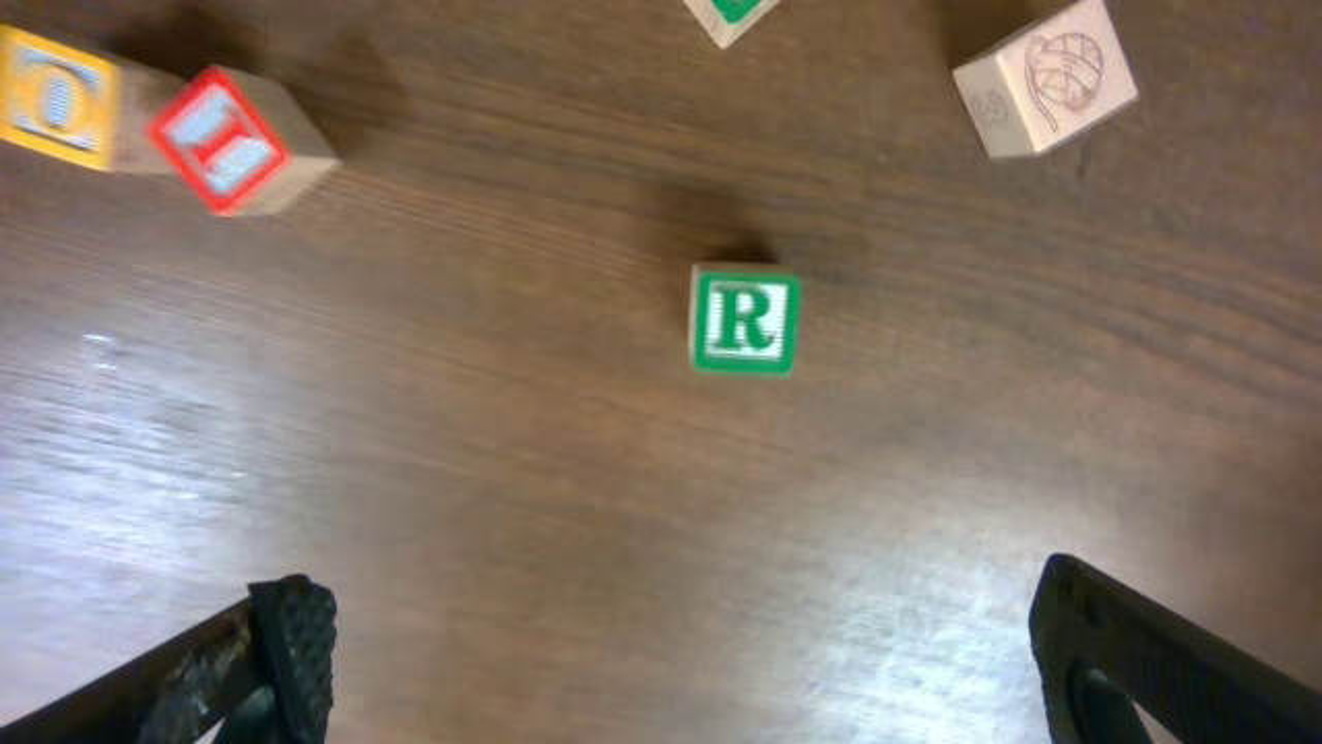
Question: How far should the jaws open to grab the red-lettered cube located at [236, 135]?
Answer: About 39 mm.

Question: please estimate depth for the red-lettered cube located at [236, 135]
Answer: 186 mm or so.

